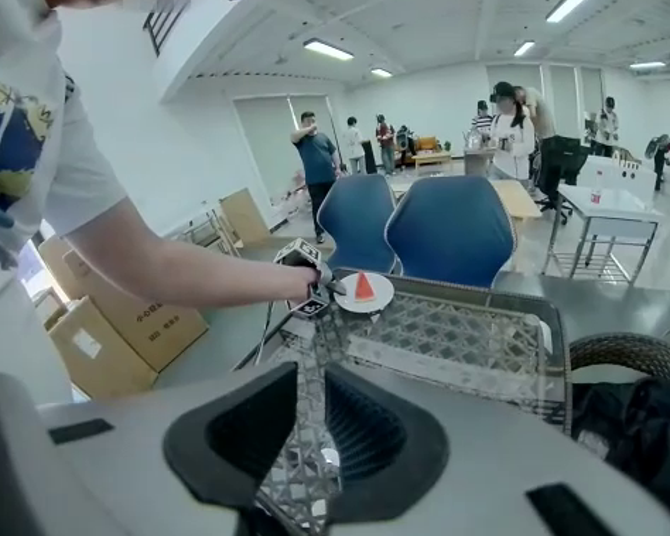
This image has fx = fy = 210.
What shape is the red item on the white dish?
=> Roughly triangular
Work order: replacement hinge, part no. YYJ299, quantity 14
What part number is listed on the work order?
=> The part number listed is YYJ299.
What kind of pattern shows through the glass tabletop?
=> A woven lattice pattern
Can you tell if the plate at (380,294) is closer to the camera than the surface at (341,99)?
=> Yes
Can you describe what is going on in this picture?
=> A person's arm reaches toward a small dish on a glass-topped table while several people stand in the background of a bright white room.
the surface at (315,219) vs the surface at (472,98), which is further away
=> The surface at (472,98)
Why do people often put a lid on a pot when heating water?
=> A lid keeps heat in, so the water boils sooner.
Depth check: which is nearer the camera, the surface at (372,98) or the surface at (126,352)?
=> The surface at (126,352)
